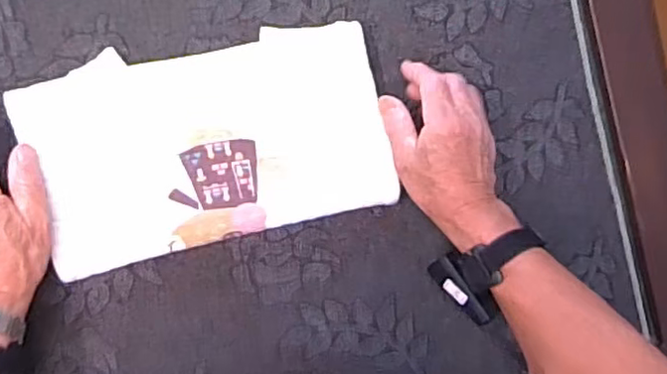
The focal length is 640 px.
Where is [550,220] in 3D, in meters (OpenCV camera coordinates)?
(0.222, 0.035, 0.661)

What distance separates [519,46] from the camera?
0.653 meters

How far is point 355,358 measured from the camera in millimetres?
634

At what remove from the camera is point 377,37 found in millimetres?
628

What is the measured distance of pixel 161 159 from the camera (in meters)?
0.568

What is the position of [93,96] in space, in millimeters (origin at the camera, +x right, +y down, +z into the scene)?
(-213, -80, 562)

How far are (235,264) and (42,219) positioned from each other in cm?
17.7

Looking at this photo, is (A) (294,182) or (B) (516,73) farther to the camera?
(B) (516,73)

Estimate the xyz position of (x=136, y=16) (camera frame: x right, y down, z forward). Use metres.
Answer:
(-0.183, -0.159, 0.591)

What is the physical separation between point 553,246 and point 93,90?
473 millimetres

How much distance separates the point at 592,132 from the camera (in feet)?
2.188

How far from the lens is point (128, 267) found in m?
0.591

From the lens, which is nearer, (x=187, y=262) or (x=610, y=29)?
(x=187, y=262)

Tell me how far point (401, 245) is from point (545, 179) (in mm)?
166

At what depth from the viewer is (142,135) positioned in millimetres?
568

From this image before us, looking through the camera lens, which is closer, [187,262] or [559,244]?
[187,262]

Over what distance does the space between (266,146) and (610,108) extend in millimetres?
359

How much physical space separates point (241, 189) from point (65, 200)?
0.155 m

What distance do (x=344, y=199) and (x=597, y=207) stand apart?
10.87 inches

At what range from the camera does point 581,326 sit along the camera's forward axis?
0.464 m

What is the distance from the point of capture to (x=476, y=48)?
2.117ft
